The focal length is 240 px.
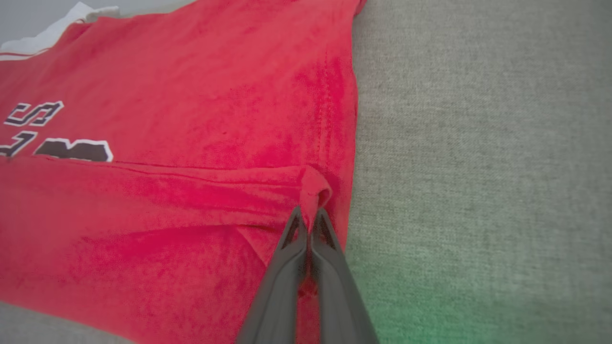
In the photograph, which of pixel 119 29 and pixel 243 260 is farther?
pixel 119 29

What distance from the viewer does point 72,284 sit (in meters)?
0.114

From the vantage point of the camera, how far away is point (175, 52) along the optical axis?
0.164 metres

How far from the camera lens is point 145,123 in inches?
5.53

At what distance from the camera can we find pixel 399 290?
0.092 metres

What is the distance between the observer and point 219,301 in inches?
3.80

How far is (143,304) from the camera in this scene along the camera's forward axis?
103 mm

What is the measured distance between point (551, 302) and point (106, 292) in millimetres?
188

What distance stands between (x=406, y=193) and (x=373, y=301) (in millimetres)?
47

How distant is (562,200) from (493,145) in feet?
0.110

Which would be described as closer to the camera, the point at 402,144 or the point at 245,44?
the point at 402,144

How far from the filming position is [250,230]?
4.06 inches

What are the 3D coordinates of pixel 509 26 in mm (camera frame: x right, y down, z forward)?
(121, -86, 134)

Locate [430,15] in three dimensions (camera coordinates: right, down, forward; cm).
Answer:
(8.0, -10.1, 14.8)

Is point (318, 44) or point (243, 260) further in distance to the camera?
point (318, 44)

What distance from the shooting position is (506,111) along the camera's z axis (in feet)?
0.366

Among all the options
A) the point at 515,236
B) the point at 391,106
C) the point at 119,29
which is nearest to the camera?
the point at 515,236

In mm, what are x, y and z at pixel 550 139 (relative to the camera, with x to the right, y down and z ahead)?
(111, -14, 103)

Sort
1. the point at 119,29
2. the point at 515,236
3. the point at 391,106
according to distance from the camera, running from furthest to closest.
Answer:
the point at 119,29
the point at 391,106
the point at 515,236

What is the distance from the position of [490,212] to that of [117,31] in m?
0.287

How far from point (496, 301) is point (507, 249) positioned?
2.0cm

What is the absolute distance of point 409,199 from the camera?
10.4cm

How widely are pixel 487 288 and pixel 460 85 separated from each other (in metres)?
0.097
